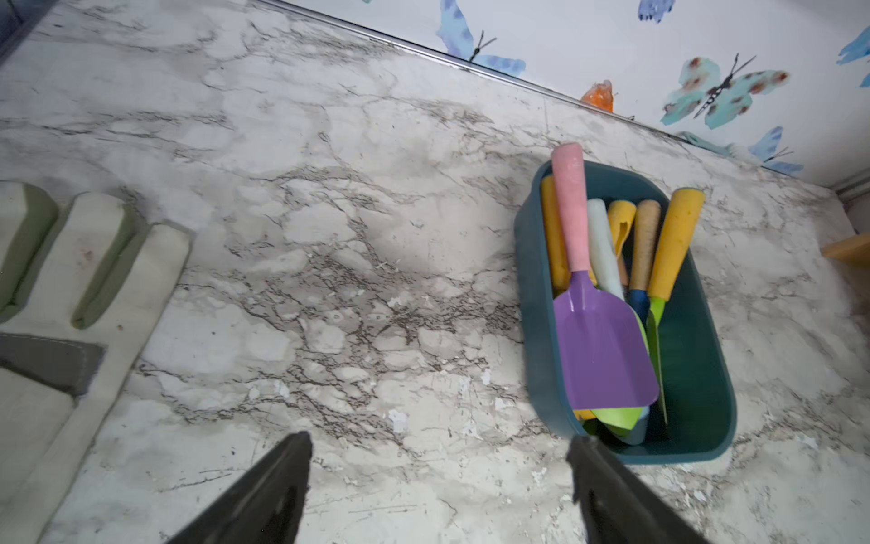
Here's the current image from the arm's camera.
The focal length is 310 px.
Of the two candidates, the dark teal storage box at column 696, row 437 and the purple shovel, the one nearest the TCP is the purple shovel.
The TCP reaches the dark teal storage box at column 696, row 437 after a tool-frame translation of 20.6 cm to the right, 12.9 cm down and 10.1 cm forward.
